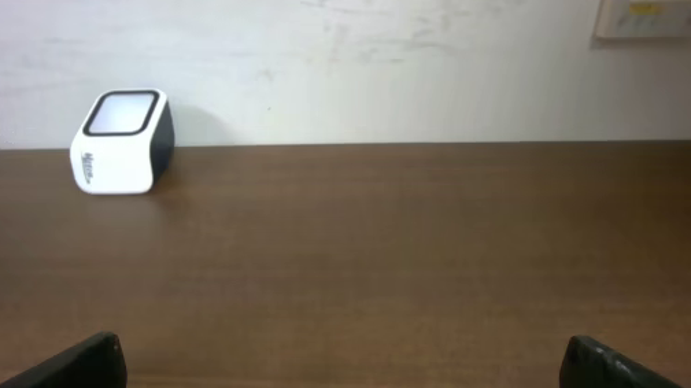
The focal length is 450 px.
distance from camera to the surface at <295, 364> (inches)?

11.8 inches

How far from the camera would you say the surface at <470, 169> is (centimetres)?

55.9 centimetres

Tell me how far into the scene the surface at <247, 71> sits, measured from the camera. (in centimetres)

58.4 centimetres

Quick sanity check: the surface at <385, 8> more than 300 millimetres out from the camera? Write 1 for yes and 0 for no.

1

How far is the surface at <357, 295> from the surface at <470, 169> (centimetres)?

27.3 centimetres

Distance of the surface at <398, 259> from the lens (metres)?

0.399 metres

